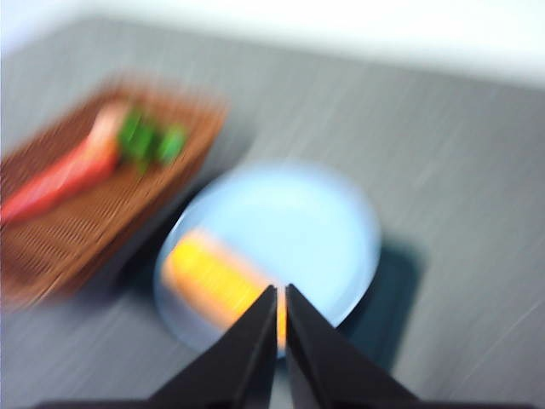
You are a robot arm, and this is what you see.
Distance of the spot at 172,248 from the lens? In centimetres, please.
38.1
I need to know: is the spot at 174,360 over 70cm from the camera? Write 1 for yes and 0 for no.
0
How far from the camera would you say the plate seen at 298,221 is? In centimetres, please.
41.6
